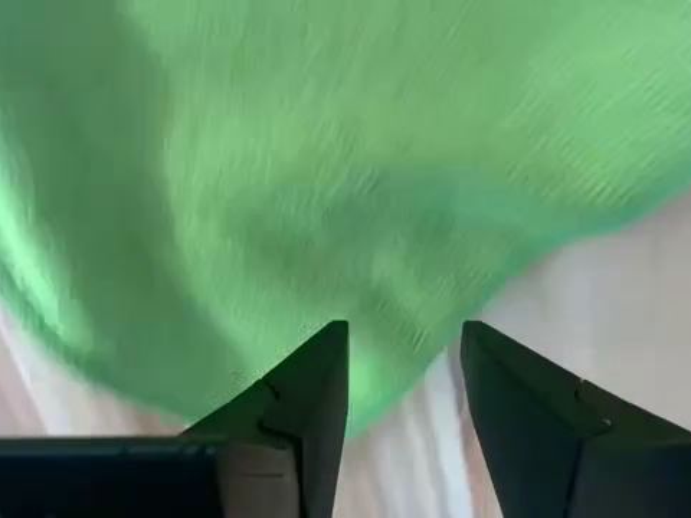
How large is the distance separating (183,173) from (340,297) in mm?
55

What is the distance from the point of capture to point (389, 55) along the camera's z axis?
0.382 feet

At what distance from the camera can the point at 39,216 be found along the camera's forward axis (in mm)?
131

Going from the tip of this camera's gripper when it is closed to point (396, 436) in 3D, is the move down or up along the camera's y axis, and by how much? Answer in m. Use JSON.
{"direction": "down", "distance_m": 0.041}

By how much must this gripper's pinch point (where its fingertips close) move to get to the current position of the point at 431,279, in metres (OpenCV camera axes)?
(0.009, -0.014, 0.025)

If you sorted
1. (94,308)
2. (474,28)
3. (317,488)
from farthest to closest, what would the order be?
(94,308)
(474,28)
(317,488)

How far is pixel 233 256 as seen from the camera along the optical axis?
13.5 centimetres

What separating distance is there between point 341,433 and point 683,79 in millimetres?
121

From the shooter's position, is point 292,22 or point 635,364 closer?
point 292,22

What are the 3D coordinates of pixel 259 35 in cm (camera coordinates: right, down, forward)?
(-2.1, -5.5, 11.5)

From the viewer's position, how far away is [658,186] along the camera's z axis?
12.4cm

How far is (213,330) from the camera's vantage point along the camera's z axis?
0.144 metres

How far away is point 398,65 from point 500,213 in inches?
1.89

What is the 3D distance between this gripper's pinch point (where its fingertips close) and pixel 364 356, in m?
0.036

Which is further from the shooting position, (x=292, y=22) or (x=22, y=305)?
(x=22, y=305)

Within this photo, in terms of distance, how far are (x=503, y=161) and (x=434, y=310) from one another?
0.151 feet

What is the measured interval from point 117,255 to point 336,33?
0.086 meters

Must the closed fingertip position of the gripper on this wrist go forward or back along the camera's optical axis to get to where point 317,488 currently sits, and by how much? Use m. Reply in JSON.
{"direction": "back", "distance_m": 0.038}

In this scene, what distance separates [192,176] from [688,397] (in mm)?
175

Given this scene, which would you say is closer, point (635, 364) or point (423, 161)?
point (423, 161)

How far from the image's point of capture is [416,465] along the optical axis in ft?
0.534

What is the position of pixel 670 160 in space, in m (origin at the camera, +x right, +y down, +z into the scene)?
(0.088, -0.027, 0.121)

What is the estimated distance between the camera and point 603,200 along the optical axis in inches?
4.92

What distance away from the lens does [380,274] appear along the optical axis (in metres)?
0.133

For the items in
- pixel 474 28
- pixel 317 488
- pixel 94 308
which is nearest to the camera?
pixel 317 488

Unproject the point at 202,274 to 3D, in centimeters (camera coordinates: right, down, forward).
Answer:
(-4.1, 0.4, 13.8)

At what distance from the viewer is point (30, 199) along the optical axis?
130 mm
